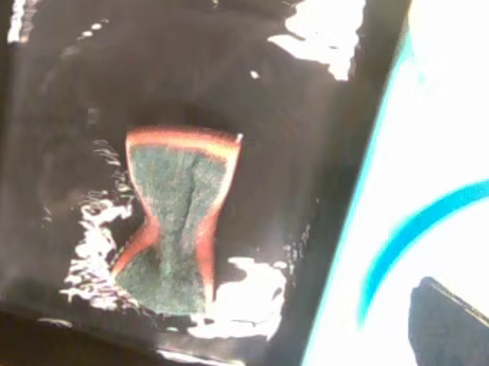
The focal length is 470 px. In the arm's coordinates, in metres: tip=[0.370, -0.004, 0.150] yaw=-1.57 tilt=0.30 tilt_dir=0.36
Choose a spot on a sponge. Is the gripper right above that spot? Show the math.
Sponge: at (182, 157)
Spot straight below the gripper: (211, 155)
Gap right in the image ≈ -0.014 m
Gap up in the image ≈ -0.002 m
Image right, in the arm's axes = (cos(yaw), sin(yaw)) = (cos(-1.57), sin(-1.57)) = (0.001, -1.000)
Image up, in the arm's axes = (-sin(yaw), cos(yaw)) = (1.000, 0.001)
Move = gap right · image right + gap up · image up = -0.014 · (0.001, -1.000) + (-0.002) · (1.000, 0.001) = (-0.002, 0.014) m
New position = tip + move = (0.370, -0.004) + (-0.002, 0.014) = (0.368, 0.010) m
Length of the move = √((-0.002)² + 0.014²) = 0.014 m
Lined up (within 0.02 m)? 0.014 < 0.02, so yes
